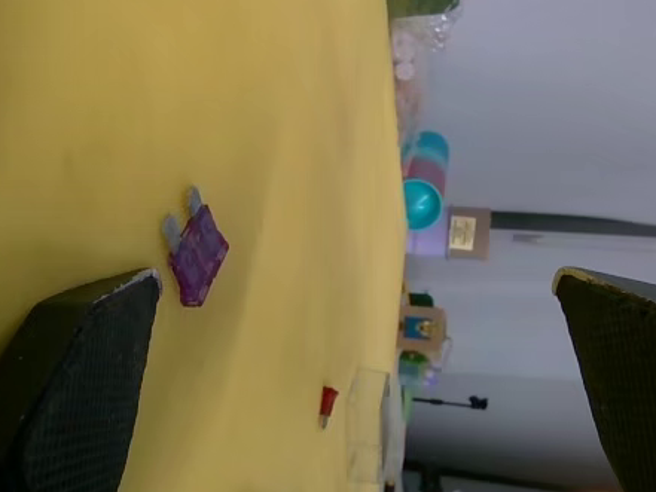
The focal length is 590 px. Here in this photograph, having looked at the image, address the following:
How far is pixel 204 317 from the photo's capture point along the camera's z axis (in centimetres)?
13.2

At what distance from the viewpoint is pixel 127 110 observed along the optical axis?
9.8 cm

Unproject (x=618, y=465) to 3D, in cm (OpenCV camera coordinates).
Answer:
(4.0, 3.1, 8.3)

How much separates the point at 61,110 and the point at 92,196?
0.048ft

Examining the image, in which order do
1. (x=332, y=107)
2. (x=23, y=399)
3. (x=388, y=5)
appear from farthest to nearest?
1. (x=388, y=5)
2. (x=332, y=107)
3. (x=23, y=399)

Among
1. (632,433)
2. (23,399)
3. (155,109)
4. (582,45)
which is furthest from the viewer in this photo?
(582,45)

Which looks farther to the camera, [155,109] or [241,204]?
[241,204]

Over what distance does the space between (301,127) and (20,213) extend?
0.476ft

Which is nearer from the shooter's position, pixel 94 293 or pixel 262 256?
pixel 94 293

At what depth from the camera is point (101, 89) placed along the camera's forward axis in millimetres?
91

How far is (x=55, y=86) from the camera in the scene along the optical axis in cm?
8.0

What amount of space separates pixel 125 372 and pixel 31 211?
25 millimetres

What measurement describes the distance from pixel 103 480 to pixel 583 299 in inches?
2.95

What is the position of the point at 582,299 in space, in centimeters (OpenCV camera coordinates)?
(4.0, 0.8, 9.4)

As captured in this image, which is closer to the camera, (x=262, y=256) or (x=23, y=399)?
(x=23, y=399)

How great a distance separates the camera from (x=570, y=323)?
99 millimetres

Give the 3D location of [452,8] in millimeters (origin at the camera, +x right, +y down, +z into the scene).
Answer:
(87, -167, 409)

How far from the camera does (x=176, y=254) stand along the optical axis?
0.116 metres

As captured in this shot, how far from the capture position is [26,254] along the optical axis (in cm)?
7.3

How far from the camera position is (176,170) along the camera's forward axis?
117mm

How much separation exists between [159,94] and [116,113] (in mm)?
15

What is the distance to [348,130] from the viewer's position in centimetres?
31.2
